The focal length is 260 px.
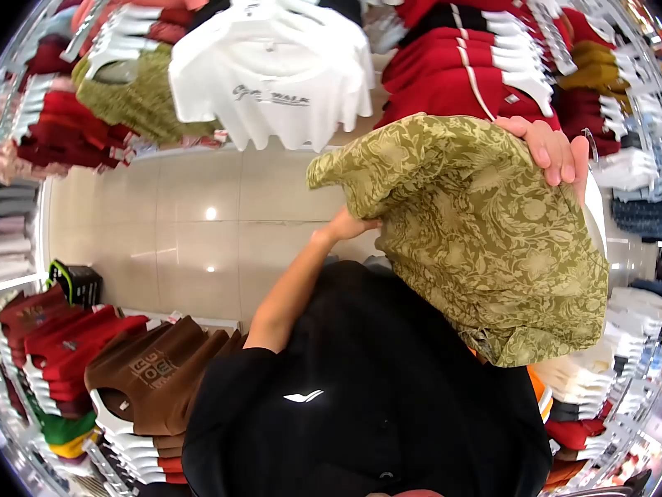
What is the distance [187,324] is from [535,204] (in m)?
1.169

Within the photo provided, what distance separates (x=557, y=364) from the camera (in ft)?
2.116

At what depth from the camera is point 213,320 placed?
140.9 centimetres

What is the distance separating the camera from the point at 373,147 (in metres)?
0.191

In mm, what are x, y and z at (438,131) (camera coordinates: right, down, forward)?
(68, -76, 143)

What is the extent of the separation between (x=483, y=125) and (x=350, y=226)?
40.3 cm

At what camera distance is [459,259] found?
260 mm

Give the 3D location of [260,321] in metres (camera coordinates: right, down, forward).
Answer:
(-0.115, 0.116, 0.391)

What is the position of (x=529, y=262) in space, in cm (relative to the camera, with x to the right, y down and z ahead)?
(18.6, 1.3, 18.8)

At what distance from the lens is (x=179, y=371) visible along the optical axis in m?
0.656

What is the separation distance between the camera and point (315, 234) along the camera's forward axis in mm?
534

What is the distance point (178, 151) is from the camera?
4.400ft

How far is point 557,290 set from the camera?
195 mm

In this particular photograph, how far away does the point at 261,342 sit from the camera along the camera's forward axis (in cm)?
36.6
